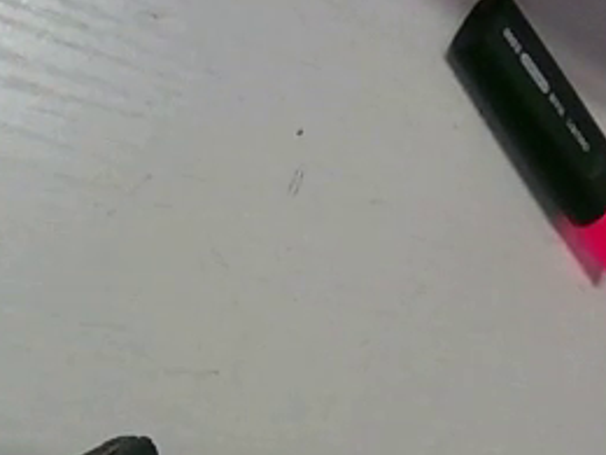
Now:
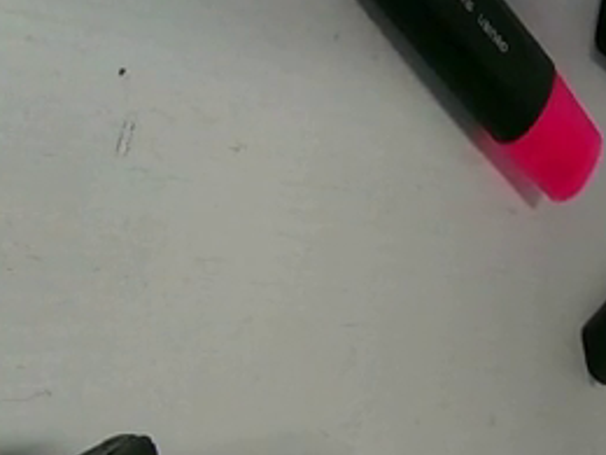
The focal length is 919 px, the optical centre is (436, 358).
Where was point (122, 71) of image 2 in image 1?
[300, 132]
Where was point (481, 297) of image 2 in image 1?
[550, 358]
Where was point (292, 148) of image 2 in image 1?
[414, 208]
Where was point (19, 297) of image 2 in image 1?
[207, 292]
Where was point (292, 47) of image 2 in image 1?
[421, 130]
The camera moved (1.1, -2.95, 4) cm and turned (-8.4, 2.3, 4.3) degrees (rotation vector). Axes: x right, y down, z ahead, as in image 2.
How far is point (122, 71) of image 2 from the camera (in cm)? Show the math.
Match in image 1: (300, 132)
Lens distortion: small
Corrected for the turn = (300, 132) rotated by (8.4, -2.3, -4.3) degrees = (232, -6)
Shift in x = 232 - 122 = 110 px
Pixels from centre = 232 - 436 = -204 px
Depth = (focal length * move right - pixels from centre * move ahead) / shift = (919 * 1.1 - (-204) * 4) / 110 = (1010.9 - (-816)) / 110 = 1826.9 / 110 = 16.6 cm
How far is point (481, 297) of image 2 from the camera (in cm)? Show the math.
Match in image 1: (550, 358)
Lens distortion: small
Corrected for the turn = (550, 358) rotated by (8.4, -2.3, -4.3) degrees = (508, 215)
Shift in y = 215 - 297 = -82 px
Pixels from centre = 215 - 358 = -143 px
Depth = (focal length * move down - pixels from centre * move ahead) / shift = (919 * (-2.95) - (-143) * 4) / (-82) = (-2711.05 - (-572)) / (-82) = -2139.05 / (-82) = 26.1 cm
